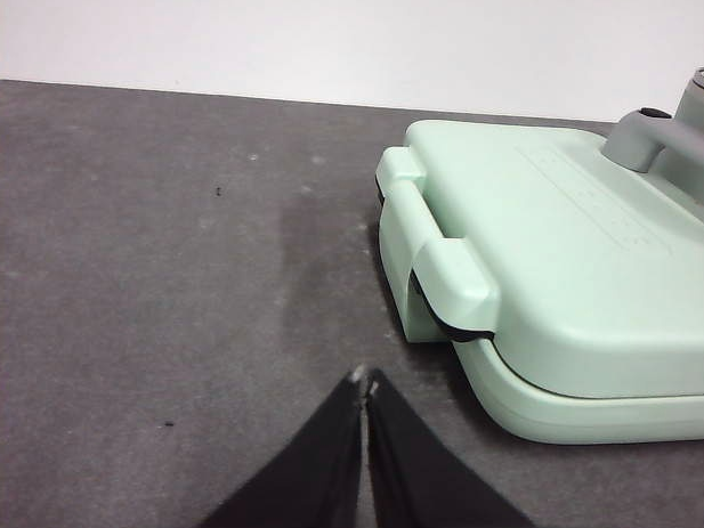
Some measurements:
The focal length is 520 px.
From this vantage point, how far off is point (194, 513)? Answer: Point (194, 513) lies at roughly 0.213 m from the camera.
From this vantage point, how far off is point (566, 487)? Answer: Point (566, 487) lies at roughly 0.240 m from the camera.
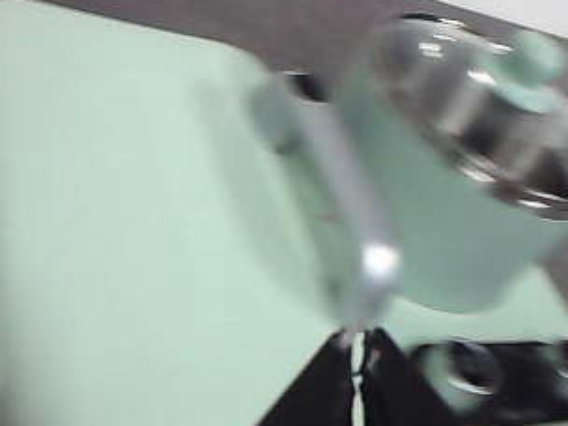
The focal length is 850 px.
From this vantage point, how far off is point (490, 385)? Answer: Point (490, 385) lies at roughly 0.405 m from the camera.
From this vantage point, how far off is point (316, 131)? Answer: Point (316, 131) lies at roughly 0.392 m from the camera.
